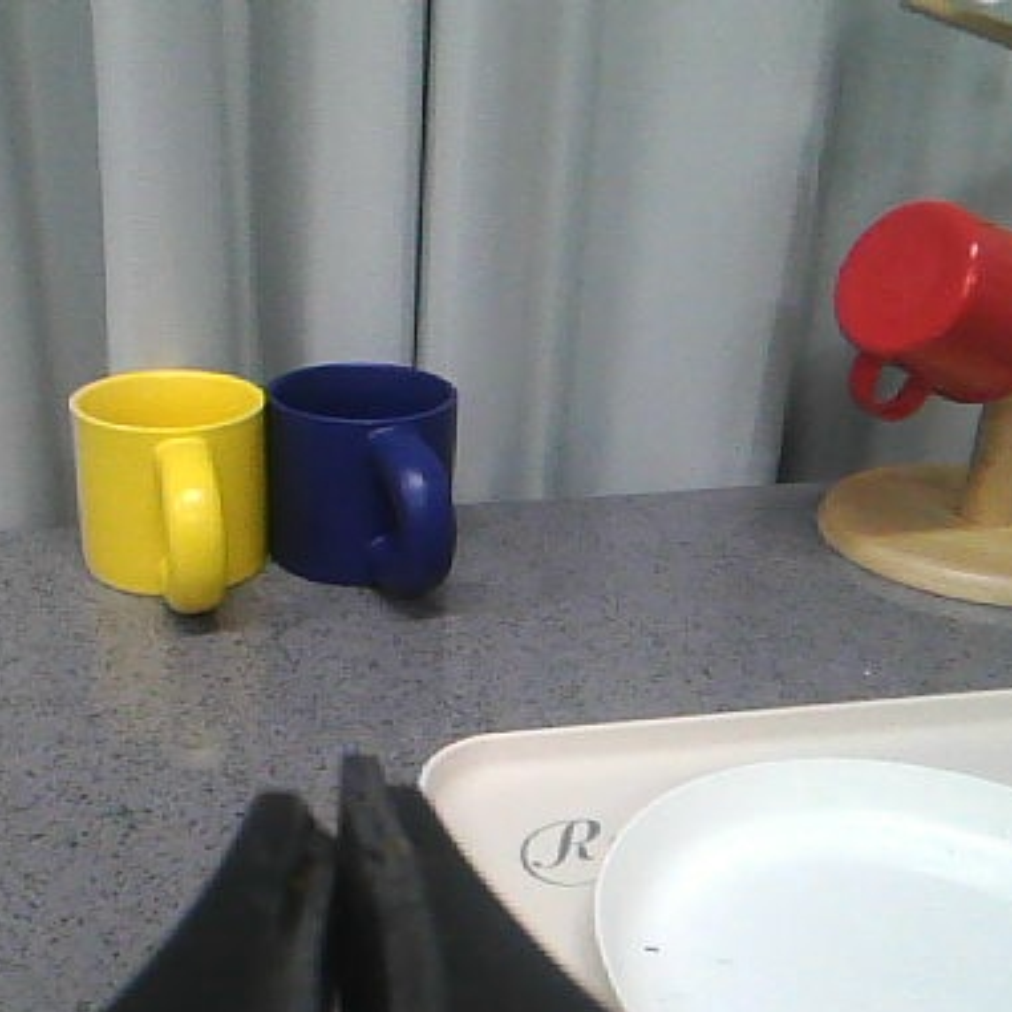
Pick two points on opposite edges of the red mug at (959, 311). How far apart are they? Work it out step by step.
Physical span ≈ 8.6 cm
Edge pixels: (940, 203), (976, 402)
Span in pixels = √((976 - 940)² + (402 - 203)²) = 202 px
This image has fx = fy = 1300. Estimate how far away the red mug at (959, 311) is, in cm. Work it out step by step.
Depth = focal length · physical span / span in pixels = 1300 · 8.6 / 202 = 55.3 cm
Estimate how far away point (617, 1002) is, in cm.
35.8
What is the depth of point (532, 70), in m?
0.601
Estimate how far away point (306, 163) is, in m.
0.615
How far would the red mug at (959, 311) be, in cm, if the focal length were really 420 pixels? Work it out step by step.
Depth = focal length · physical span / span in pixels = 420 · 8.6 / 202 = 17.9 cm
